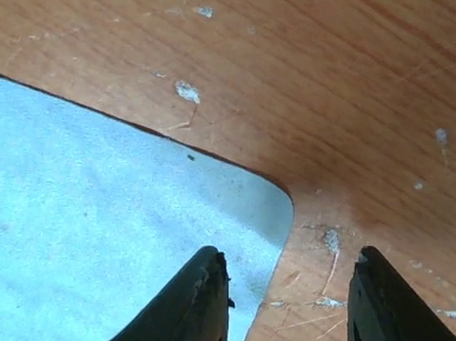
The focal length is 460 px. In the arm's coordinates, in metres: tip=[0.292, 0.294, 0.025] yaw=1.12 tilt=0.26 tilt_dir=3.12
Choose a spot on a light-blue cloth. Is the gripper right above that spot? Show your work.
Light-blue cloth: pixel (52, 214)
Going straight down, the gripper lands at: (295, 229)
Gap right in the picture: about -0.061 m
Gap up in the picture: about 0.002 m
Picture right, in the arm's axes = (cos(yaw), sin(yaw)) = (cos(1.12), sin(1.12)) = (0.436, 0.900)
Picture up, in the arm's axes = (-sin(yaw), cos(yaw)) = (-0.900, 0.436)
Move = gap right * picture right + gap up * picture up = -0.061 * (0.436, 0.900) + 0.002 * (-0.900, 0.436) = (-0.028, -0.054) m
Goal = tip + move = (0.292, 0.294) + (-0.028, -0.054) = (0.264, 0.240) m
Distance to move = sqrt((-0.028)^2 + (-0.054)^2) = 0.061 m
Lined up (within 0.02 m)? 0.061 >= 0.02, so no
